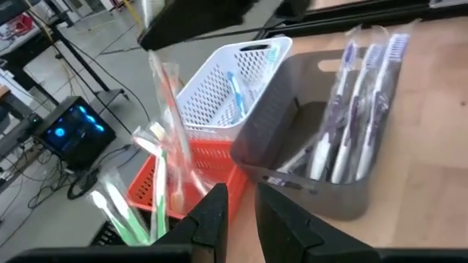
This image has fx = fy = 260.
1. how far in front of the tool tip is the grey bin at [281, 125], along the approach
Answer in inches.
10.2 inches forward.
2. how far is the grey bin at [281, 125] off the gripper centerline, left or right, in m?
Should be 0.083 meters right.
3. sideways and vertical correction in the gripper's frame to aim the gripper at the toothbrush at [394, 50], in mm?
In the tool frame, pointing the fingers straight at the toothbrush at [394, 50] calls for a shift of 178 millimeters right and 58 millimeters up.
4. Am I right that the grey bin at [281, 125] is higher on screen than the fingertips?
Yes.
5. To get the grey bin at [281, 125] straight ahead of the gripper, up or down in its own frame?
In the gripper's frame, pointing straight at the grey bin at [281, 125] requires the gripper to move down.
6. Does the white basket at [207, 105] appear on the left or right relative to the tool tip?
Hmm, left.
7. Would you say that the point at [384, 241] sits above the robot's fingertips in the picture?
No.
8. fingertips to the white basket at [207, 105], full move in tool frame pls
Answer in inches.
You'd move 1.0 inches left, 1.2 inches down and 13.9 inches forward.
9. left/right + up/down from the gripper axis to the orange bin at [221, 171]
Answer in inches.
To line the gripper up with the orange bin at [221, 171] in its own frame, it should move 0.1 inches left and 4.1 inches down.
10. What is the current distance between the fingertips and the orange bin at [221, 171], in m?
About 0.259 meters from the orange bin at [221, 171].
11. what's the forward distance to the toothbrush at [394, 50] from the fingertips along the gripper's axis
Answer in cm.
19.1 centimeters along the approach axis.
